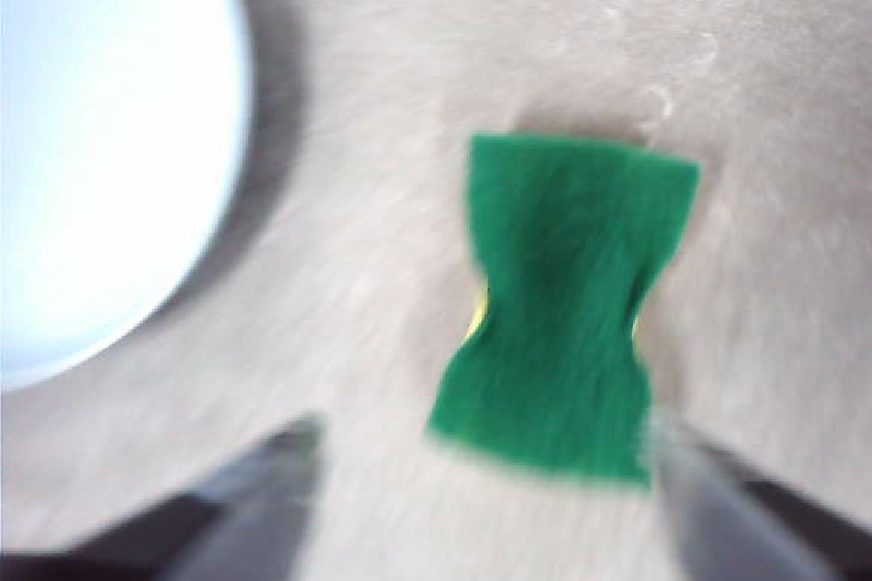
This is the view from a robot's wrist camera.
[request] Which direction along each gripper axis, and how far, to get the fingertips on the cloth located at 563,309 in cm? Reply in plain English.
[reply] 2.1 cm to the right, 0.1 cm up and 5.9 cm forward, gripper frame.
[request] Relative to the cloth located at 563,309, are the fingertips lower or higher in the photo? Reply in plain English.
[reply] In the photo, the fingertips appear lower than the cloth located at 563,309.
